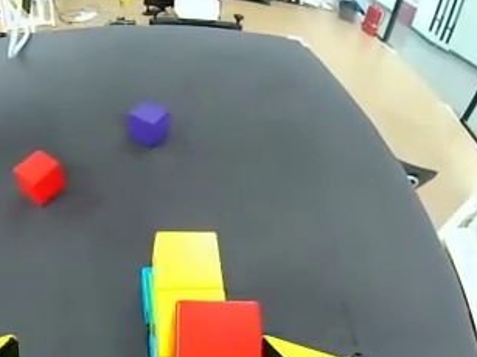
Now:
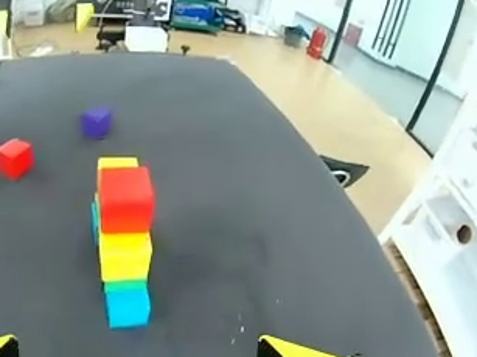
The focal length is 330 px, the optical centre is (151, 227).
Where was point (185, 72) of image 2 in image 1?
[247, 53]
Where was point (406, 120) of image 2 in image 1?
[461, 110]
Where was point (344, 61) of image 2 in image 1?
[398, 40]
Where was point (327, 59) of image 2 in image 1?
[382, 37]
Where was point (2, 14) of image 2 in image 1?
out of view
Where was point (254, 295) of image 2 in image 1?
out of view
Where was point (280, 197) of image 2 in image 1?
[368, 239]
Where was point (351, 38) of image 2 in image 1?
[406, 16]
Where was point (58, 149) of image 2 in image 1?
[93, 157]
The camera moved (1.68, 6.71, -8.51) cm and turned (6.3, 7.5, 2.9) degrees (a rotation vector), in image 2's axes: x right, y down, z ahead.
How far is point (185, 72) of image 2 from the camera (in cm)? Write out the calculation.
In image 1: (247, 53)
Lens distortion: too large to triangulate
Depth ≈ 59.0 cm
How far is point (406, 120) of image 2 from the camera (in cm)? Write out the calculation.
In image 1: (461, 110)
Lens distortion: too large to triangulate
Depth ≈ 253.5 cm
